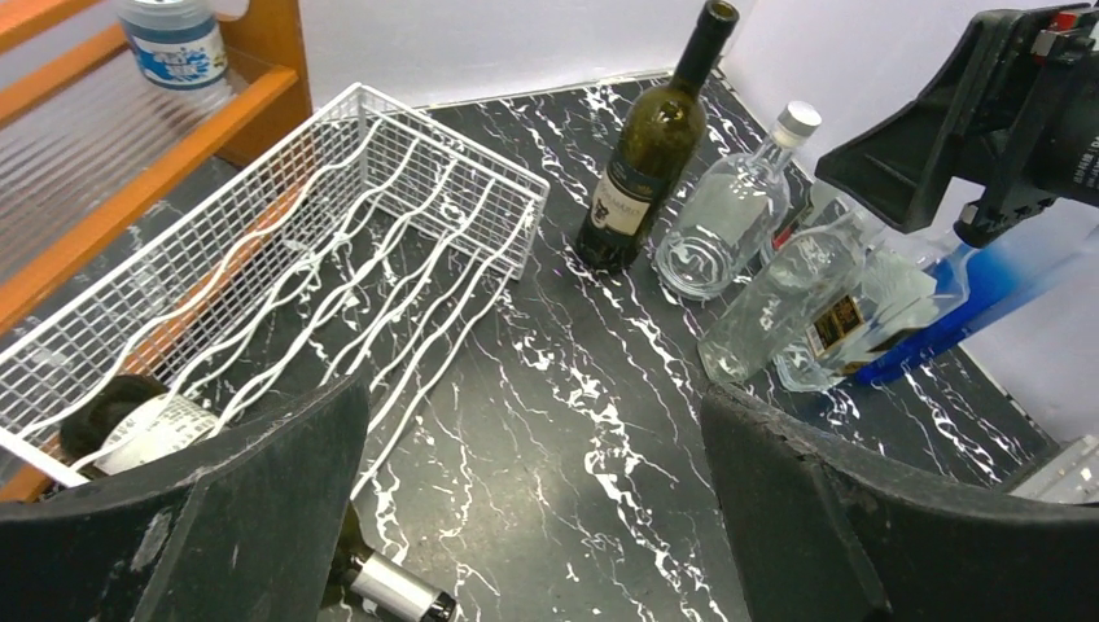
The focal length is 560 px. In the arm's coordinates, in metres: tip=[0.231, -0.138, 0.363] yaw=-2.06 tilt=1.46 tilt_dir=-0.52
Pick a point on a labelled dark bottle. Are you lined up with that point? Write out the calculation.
Labelled dark bottle: pixel (364, 570)
Where the gripper would land, going straight down: (428, 580)
Offset right in the picture ≈ -0.047 m
Offset up in the picture ≈ -0.003 m
Picture right, in the arm's axes = (cos(yaw), sin(yaw)) = (cos(-2.06), sin(-2.06)) = (-0.470, -0.883)
Picture up, in the arm's axes = (-sin(yaw), cos(yaw)) = (0.883, -0.470)
Move = offset right · picture right + offset up · picture up = -0.047 · (-0.470, -0.883) + (-0.003) · (0.883, -0.470) = (0.019, 0.043) m
Target = tip + move = (0.231, -0.138) + (0.019, 0.043) = (0.250, -0.095) m
Distance to move = √(0.019² + 0.043²) = 0.047 m
Lined up (within 0.02 m)? 0.047 ≥ 0.02, so no
